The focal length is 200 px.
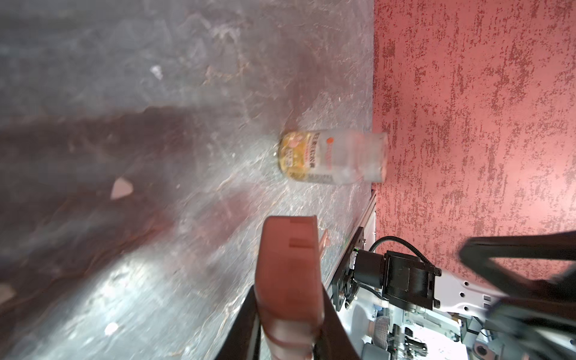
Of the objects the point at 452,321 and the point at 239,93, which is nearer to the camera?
the point at 239,93

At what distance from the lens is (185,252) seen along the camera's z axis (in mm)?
128

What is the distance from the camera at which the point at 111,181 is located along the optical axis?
95mm

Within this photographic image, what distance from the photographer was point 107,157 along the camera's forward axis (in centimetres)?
9.3

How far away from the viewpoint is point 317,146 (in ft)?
0.600

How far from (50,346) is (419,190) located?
0.737 m

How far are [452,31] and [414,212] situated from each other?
1.504 ft

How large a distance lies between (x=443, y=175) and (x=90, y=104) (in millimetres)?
723

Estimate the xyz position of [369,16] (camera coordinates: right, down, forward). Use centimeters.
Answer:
(19.6, -35.4, 47.4)

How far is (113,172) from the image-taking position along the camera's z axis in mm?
95

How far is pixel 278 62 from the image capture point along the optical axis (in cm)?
19.6

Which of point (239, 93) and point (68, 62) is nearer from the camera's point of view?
point (68, 62)

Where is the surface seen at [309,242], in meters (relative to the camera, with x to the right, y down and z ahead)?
(0.009, 0.023, 0.077)

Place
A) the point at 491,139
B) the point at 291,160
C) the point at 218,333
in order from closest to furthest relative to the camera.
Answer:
1. the point at 218,333
2. the point at 291,160
3. the point at 491,139

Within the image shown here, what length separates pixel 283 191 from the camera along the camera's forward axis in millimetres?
219

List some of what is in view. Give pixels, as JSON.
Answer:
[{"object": "clear amber bottle", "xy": [330, 157]}]

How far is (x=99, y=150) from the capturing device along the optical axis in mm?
90

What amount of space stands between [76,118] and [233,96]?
90mm
